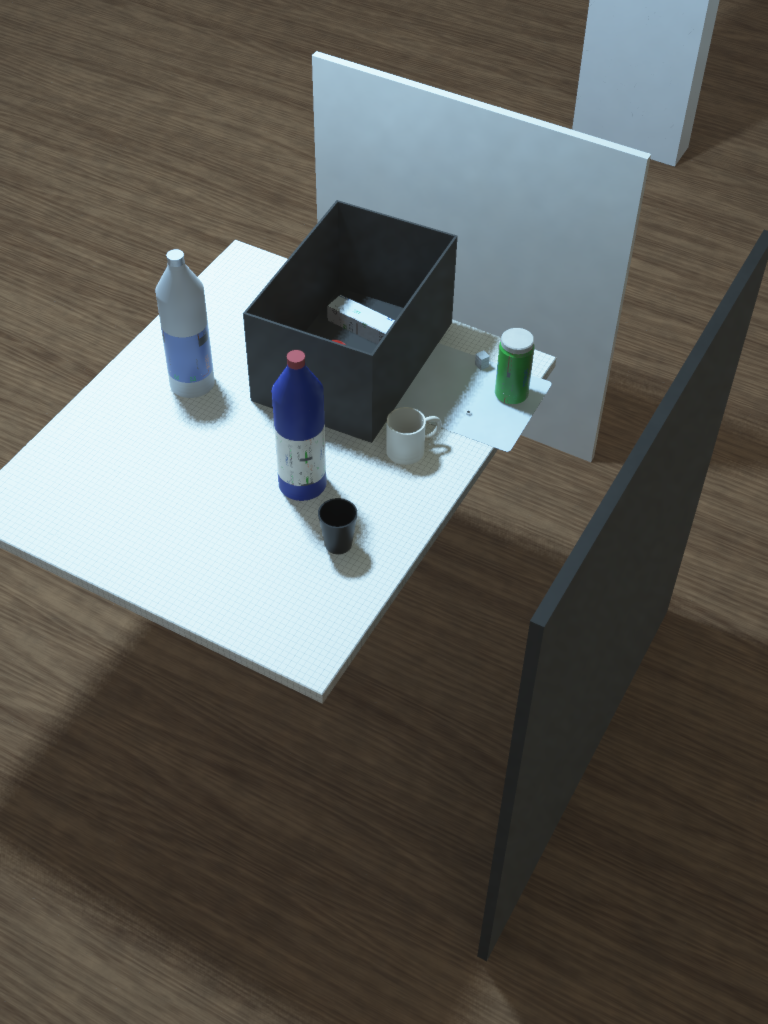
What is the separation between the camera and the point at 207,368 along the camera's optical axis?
2.546m

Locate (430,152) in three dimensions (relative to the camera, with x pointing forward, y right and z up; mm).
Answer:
(2936, 102, 792)

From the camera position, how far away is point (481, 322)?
3207mm

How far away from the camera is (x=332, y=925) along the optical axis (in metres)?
2.541

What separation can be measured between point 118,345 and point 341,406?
1336 millimetres

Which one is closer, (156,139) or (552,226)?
(552,226)

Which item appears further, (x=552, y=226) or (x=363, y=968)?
(x=552, y=226)

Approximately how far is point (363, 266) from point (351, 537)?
68.9 cm

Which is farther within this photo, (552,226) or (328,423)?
(552,226)

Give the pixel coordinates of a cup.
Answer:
(338, 524)

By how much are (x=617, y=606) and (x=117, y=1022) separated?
1.177 m

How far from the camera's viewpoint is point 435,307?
8.489 ft

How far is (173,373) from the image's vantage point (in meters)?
2.541

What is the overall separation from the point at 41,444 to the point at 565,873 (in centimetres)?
130.7

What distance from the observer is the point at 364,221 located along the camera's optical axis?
263.6 cm

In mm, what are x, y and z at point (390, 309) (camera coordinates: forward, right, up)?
(2750, 13, 418)

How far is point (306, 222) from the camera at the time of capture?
3978 millimetres

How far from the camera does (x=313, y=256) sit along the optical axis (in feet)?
8.564
